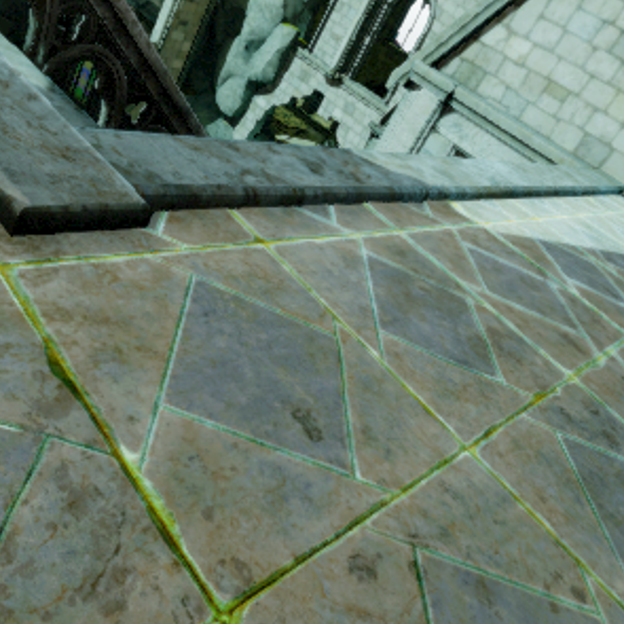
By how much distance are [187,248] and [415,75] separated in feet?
28.7

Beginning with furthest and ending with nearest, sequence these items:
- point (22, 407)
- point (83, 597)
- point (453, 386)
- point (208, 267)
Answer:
point (453, 386)
point (208, 267)
point (22, 407)
point (83, 597)

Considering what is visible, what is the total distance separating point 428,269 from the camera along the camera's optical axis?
12.0 ft

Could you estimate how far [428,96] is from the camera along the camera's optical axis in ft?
34.0

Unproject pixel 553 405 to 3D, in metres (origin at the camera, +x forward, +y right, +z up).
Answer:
(3.08, 1.04, -0.39)

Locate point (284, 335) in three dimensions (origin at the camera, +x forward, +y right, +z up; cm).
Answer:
(247, -11, -8)

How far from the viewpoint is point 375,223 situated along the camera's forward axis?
3.86 meters

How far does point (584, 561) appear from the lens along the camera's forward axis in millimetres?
2286

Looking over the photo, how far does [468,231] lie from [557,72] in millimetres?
6272

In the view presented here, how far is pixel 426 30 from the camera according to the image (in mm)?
24919

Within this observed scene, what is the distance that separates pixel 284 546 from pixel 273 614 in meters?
0.19

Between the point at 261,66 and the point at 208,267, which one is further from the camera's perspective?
the point at 261,66

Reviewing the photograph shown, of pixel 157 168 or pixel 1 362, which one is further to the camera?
pixel 157 168

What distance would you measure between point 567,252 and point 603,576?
3.50 m

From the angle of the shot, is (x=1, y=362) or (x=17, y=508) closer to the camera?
(x=17, y=508)

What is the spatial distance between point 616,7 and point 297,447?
30.4 ft

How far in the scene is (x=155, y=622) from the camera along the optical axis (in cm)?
140

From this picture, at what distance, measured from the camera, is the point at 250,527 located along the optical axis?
1.71 meters

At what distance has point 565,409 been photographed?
3.11 meters

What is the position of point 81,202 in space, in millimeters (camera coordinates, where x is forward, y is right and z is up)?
(2308, -817, 393)

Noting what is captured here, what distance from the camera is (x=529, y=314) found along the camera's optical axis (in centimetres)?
386

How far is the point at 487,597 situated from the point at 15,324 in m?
1.49

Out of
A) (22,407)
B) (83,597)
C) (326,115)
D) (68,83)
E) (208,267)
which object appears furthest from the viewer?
(68,83)
